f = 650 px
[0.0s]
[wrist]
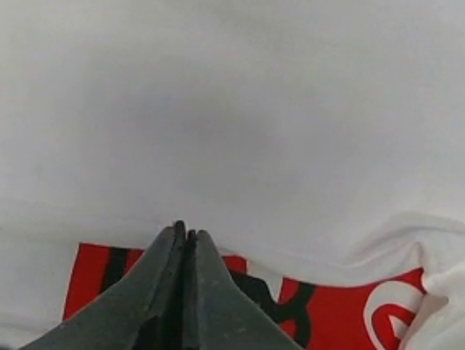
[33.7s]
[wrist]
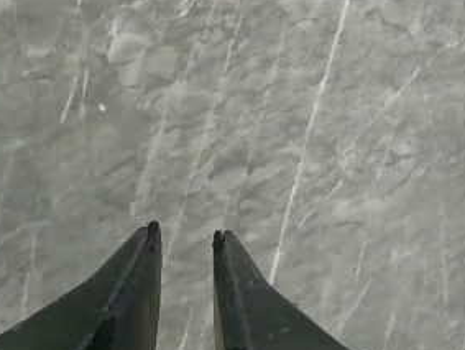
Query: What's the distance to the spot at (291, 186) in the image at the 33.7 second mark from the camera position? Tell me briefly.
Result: Its depth is about 16.1 inches.
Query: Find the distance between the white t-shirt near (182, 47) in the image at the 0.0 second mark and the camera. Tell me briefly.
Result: About 8.4 inches.
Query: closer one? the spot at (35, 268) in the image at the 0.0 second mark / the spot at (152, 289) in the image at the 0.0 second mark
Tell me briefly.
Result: the spot at (152, 289) in the image at the 0.0 second mark
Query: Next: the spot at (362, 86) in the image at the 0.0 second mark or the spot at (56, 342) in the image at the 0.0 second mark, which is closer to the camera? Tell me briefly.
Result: The spot at (56, 342) in the image at the 0.0 second mark, I think.
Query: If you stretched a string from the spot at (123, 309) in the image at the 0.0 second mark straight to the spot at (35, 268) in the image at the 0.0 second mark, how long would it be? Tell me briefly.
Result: Approximately 4.8 inches.
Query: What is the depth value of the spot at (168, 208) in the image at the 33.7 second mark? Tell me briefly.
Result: The depth is 14.1 inches.
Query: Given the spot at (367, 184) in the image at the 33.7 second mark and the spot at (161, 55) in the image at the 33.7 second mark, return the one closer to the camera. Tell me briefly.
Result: The spot at (161, 55) in the image at the 33.7 second mark is in front.
